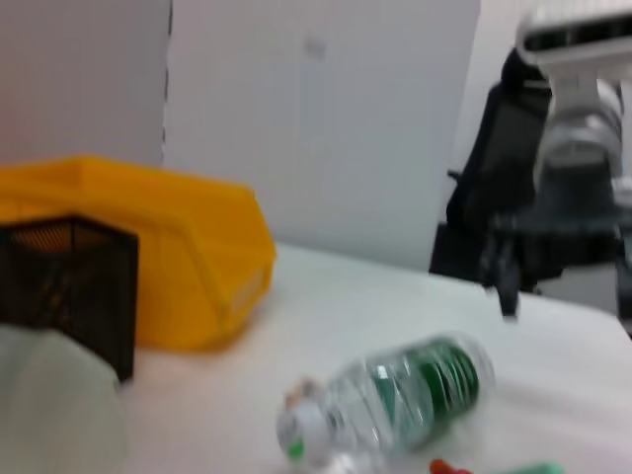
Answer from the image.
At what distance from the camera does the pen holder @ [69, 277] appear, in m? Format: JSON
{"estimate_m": 0.376}
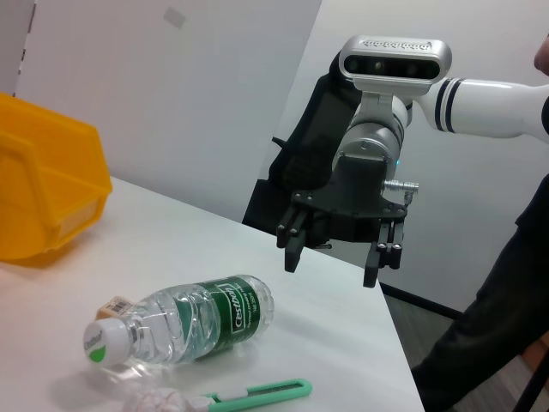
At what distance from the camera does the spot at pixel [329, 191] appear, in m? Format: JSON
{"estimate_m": 0.425}
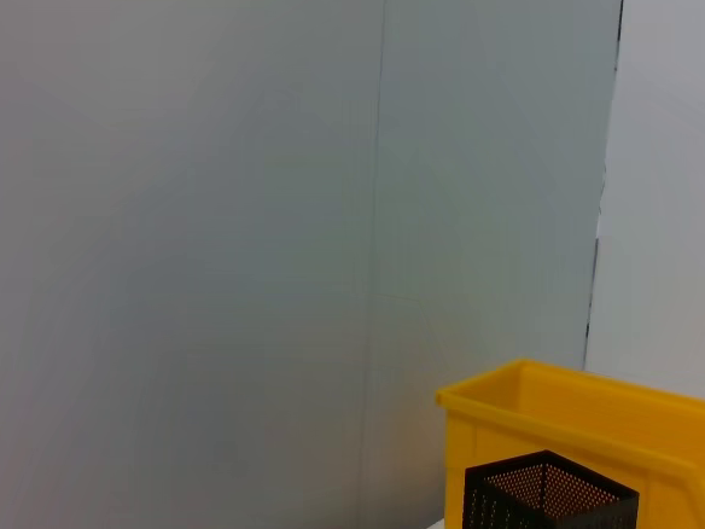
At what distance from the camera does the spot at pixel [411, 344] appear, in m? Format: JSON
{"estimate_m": 0.612}
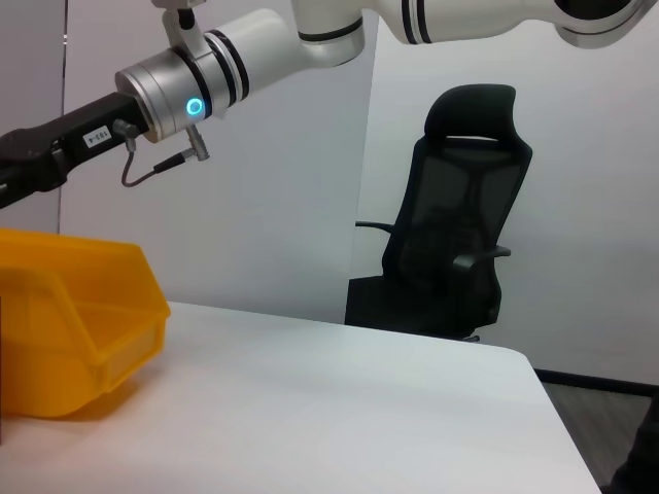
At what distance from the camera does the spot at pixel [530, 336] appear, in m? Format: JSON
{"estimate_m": 2.708}
